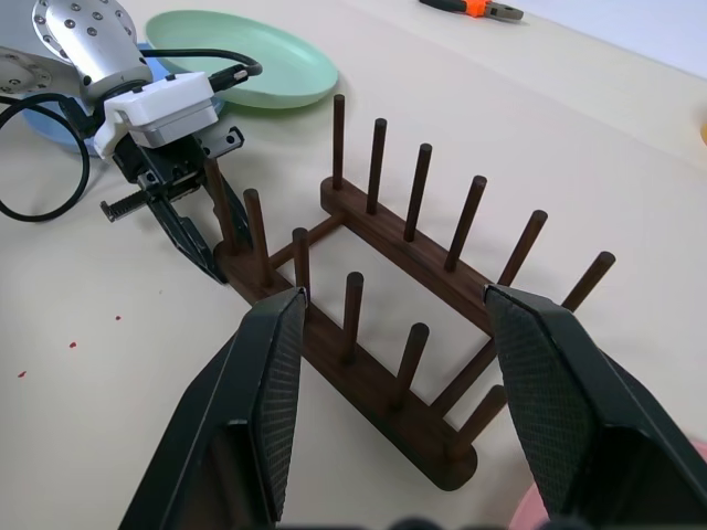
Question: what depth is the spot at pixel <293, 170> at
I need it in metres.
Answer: 0.376 metres

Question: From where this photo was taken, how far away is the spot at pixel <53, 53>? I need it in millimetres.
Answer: 255 millimetres

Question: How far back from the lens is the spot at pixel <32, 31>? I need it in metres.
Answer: 0.251 metres

